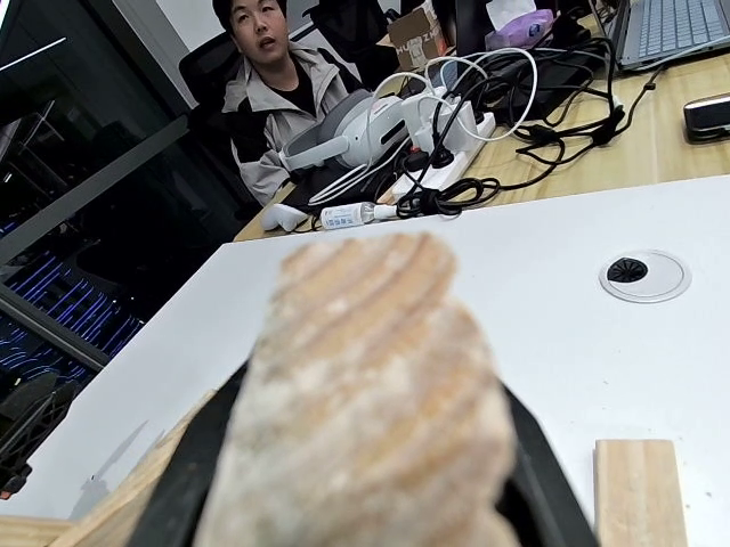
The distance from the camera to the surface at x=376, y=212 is 539 millimetres.
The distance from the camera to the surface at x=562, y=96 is 571 millimetres.
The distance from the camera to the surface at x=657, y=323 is 250 millimetres.
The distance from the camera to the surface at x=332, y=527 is 53 millimetres.
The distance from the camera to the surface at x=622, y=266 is 295 millimetres.
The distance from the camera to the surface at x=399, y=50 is 1212 millimetres.
